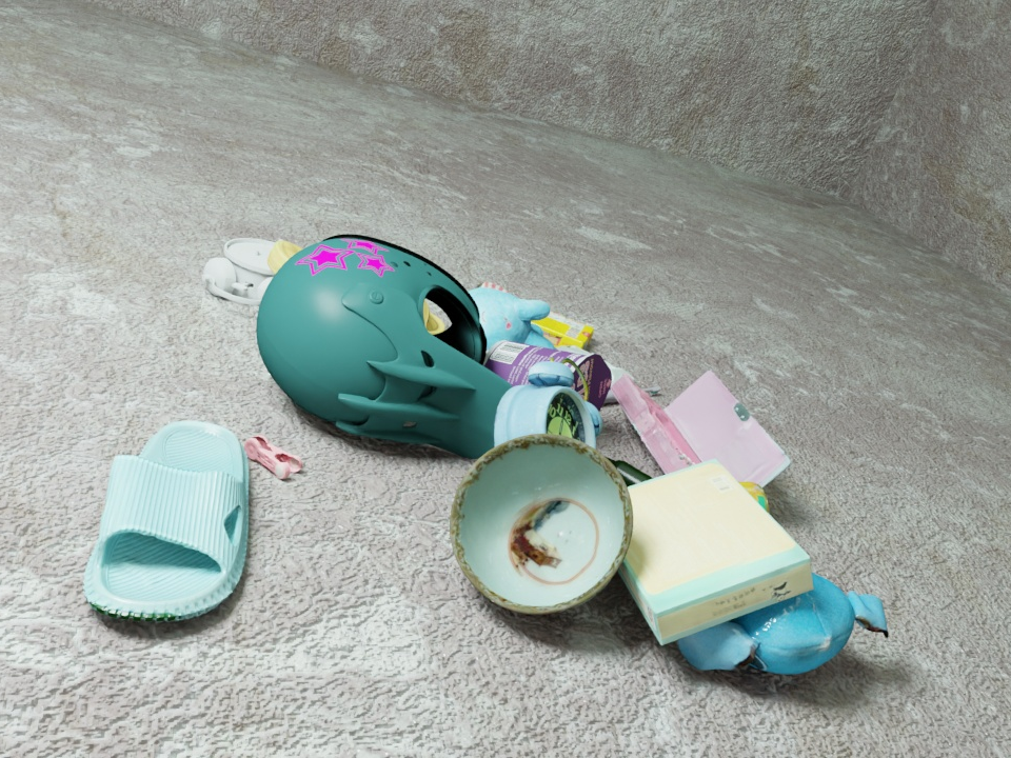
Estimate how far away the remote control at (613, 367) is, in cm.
133.8
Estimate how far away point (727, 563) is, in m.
0.864
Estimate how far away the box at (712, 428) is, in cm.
116.3
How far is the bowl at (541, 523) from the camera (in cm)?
86.6
